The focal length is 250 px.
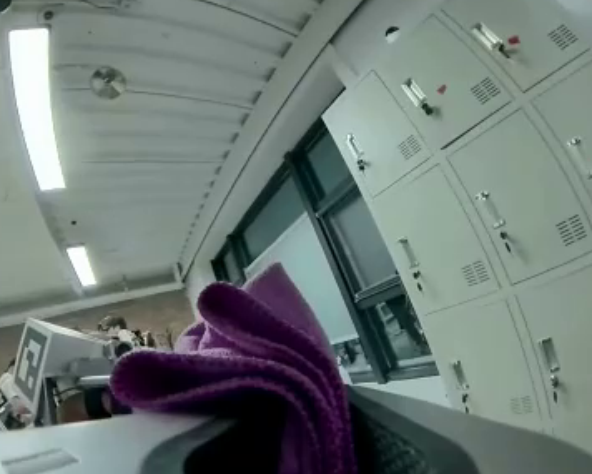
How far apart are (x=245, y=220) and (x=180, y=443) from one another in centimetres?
343.9

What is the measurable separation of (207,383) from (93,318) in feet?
16.867

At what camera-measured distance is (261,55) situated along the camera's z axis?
174.7cm

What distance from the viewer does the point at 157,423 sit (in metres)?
0.060

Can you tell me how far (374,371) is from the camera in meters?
1.852

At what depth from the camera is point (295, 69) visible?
5.853ft

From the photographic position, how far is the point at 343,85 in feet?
6.195

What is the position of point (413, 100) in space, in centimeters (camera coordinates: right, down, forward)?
(38.5, -46.9, 75.2)

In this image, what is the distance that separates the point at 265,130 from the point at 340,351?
2175 mm

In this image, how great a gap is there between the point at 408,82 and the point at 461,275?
2.205 feet

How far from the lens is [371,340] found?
1913 mm

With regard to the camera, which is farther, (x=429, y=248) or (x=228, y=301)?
(x=429, y=248)

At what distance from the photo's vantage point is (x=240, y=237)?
3703mm

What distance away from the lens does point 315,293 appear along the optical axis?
2456 mm

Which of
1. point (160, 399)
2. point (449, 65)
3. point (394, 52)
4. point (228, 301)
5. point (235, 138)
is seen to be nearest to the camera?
point (160, 399)

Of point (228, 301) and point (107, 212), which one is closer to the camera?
point (228, 301)

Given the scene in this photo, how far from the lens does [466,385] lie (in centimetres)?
64.6

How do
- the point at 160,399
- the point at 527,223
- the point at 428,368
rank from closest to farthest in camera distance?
1. the point at 160,399
2. the point at 527,223
3. the point at 428,368

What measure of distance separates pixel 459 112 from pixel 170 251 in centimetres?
435.9

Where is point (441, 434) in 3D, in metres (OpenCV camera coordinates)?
(0.042, 0.057, 0.053)

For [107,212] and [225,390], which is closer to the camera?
[225,390]

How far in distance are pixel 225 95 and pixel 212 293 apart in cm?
230.2

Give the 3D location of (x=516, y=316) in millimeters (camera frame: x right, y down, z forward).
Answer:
(632, 219, 546)
